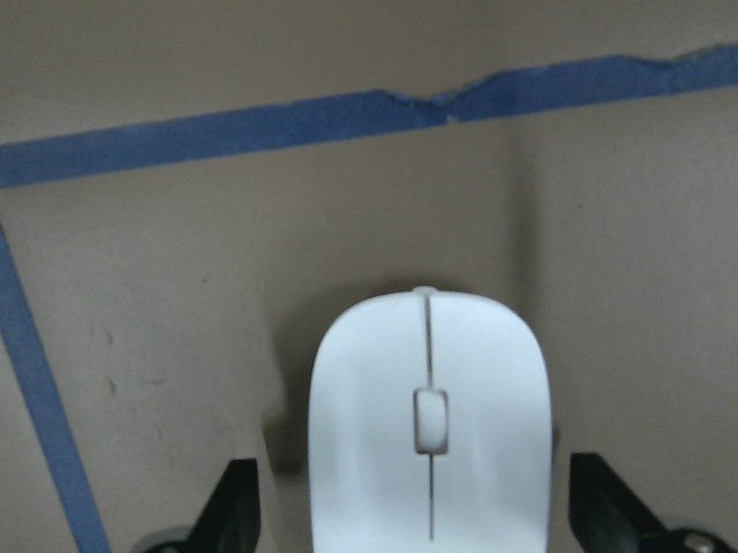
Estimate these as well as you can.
1. How far from the camera would you say point x=462, y=419 is?
0.122 m
2. How far does point x=44, y=184 lie from the point of view of this shot?
0.129 m
3. Is point x=25, y=375 more remote from the camera than point x=639, y=115? Yes or no?
Yes
4. How far from the camera would you say point x=721, y=221 is?
0.131 m
5. How far back from the lens is point x=198, y=258?
0.134 m
6. From the camera, how far is point x=391, y=292?
0.137 m
